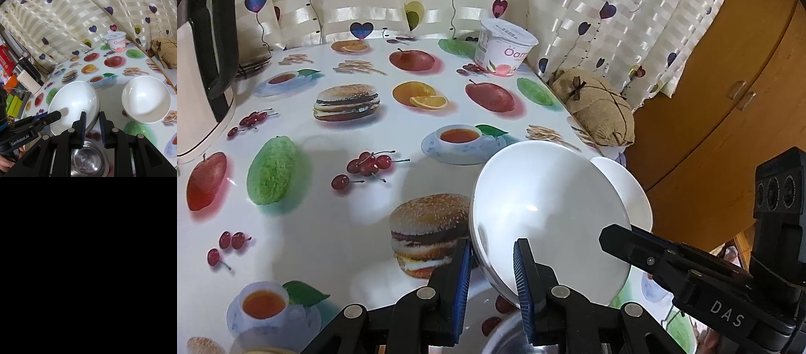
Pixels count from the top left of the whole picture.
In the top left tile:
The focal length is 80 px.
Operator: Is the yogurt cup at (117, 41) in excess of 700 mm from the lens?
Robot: no
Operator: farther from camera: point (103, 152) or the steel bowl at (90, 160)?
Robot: the steel bowl at (90, 160)
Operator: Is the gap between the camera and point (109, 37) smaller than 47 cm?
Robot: yes
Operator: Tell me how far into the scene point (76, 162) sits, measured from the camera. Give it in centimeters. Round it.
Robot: approx. 15 cm
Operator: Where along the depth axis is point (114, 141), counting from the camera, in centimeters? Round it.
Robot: approx. 6 cm
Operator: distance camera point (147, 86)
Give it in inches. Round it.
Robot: approx. 6 in
